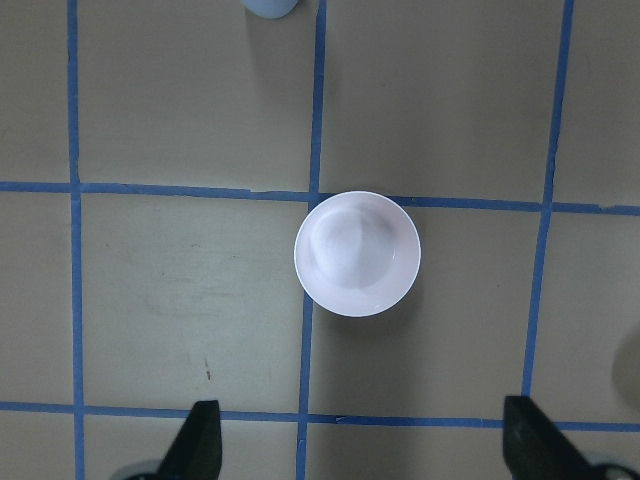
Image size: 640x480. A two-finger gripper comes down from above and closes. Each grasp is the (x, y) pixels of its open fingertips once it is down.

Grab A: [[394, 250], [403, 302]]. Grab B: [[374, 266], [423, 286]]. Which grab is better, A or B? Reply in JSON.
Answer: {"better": "B", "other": "slips"}

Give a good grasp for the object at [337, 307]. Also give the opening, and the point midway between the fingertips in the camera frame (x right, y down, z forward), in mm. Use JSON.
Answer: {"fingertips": [[376, 256], [428, 280]], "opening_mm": 58, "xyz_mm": [80, 27, 464]}

